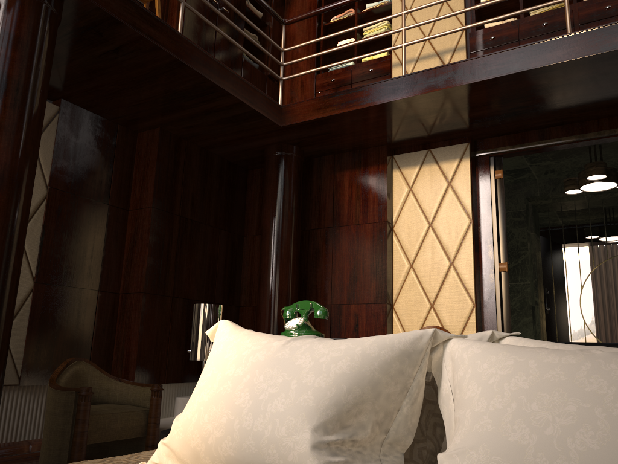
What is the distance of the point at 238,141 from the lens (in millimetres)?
4168

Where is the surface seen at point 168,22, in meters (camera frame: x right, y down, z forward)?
(-1.07, -1.59, 4.07)

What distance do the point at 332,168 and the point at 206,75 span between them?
4.75ft

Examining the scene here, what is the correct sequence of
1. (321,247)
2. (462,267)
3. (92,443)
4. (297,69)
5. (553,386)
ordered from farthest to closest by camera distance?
(297,69)
(321,247)
(462,267)
(92,443)
(553,386)

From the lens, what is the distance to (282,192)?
4113 mm

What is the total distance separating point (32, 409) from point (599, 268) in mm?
4767

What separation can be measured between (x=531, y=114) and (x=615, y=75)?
1.93 ft

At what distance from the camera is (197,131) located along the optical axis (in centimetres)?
400

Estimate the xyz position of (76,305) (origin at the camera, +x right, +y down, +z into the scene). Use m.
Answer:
(-1.52, 0.48, 3.50)

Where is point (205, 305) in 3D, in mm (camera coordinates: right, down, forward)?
(-333, 236, 1723)

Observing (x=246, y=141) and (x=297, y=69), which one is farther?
(x=297, y=69)

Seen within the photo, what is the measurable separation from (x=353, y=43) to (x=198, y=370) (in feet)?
8.67

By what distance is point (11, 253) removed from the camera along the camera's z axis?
2214mm

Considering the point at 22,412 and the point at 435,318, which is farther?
the point at 435,318

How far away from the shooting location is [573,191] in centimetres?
437

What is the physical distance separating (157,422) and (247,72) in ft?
9.74

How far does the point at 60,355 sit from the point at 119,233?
0.92 m

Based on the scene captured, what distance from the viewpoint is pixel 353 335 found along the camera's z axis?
12.9 feet

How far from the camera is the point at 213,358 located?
1013 mm

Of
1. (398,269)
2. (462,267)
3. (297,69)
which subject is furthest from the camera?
(297,69)

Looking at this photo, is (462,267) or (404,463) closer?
(404,463)

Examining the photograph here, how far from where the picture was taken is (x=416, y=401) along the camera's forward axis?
34.5 inches

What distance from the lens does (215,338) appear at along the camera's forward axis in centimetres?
114
